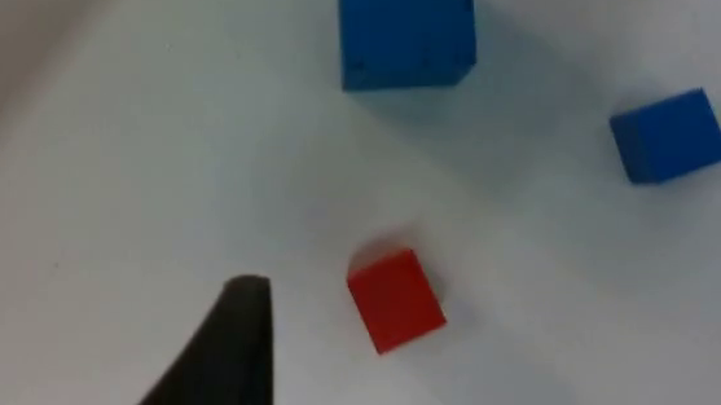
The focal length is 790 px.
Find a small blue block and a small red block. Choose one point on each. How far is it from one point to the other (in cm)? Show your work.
Small blue block: pixel (668, 135), depth ≈ 30.2 cm
Small red block: pixel (396, 300), depth ≈ 29.5 cm
Difference in the image plane ≈ 12.1 cm
Depth difference = 30.2 − 29.5 = 0.7 cm
Distance = √(difference in the image plane² + depth difference²) = √(12.1² + 0.7²) = 12.1 cm
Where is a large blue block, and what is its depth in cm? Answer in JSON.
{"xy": [407, 10], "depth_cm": 28.8}
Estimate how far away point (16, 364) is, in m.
0.320
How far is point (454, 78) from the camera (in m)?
0.310
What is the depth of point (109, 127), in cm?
33.5
